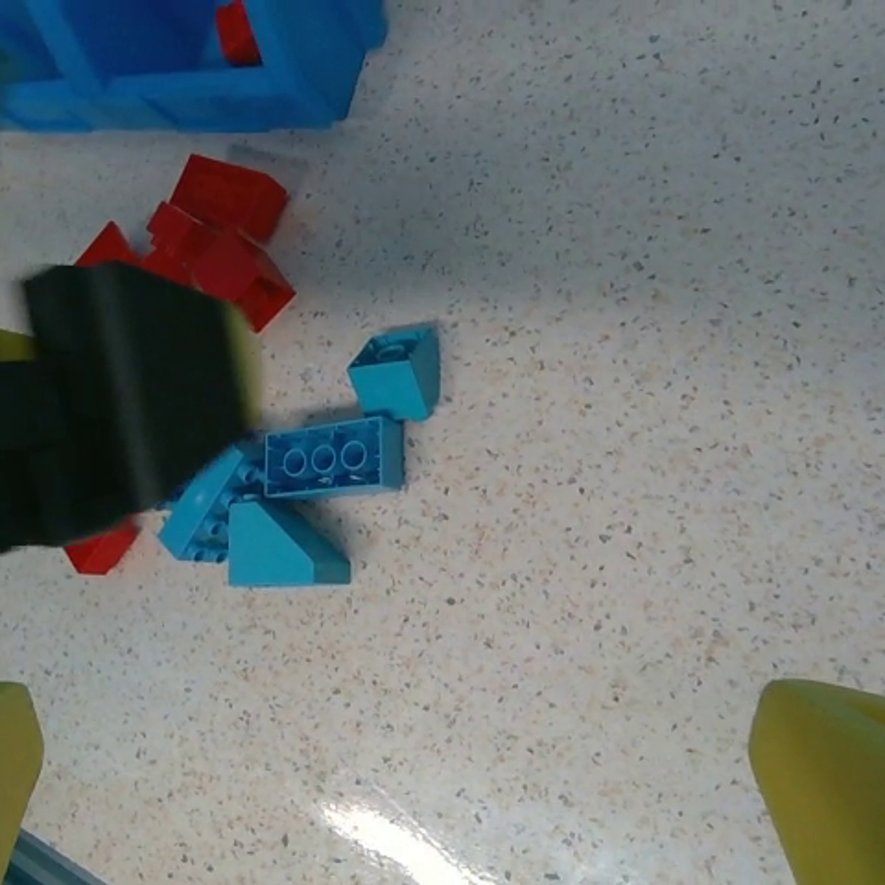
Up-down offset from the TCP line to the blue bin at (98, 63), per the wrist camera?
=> 8.9 cm up.
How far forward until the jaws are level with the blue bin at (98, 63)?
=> 38.3 cm.
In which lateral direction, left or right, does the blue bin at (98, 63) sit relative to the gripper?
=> Left.
